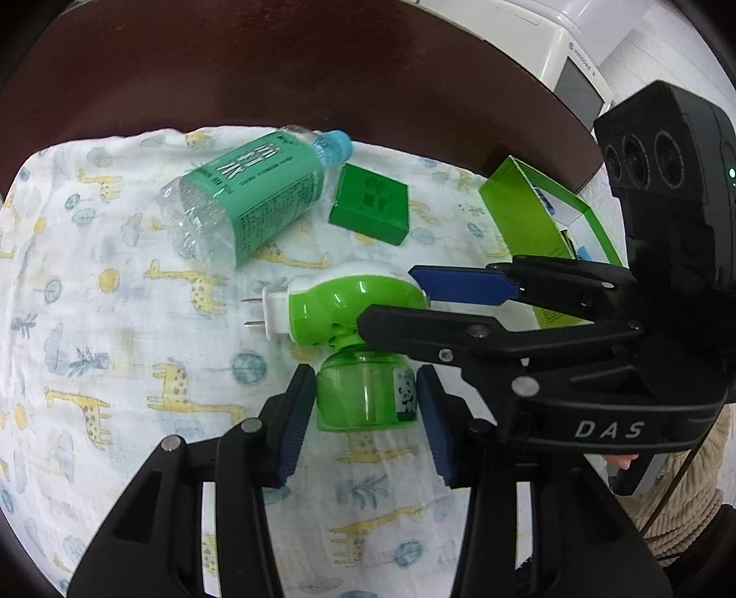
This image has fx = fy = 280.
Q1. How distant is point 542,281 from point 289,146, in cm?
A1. about 16.1 cm

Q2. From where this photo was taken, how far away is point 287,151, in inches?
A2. about 5.8 in

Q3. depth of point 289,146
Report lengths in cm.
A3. about 14.9 cm

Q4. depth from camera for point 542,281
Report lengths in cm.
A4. about 11.5 cm

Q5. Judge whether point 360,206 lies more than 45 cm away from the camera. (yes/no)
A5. no

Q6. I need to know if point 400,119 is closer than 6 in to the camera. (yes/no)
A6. no

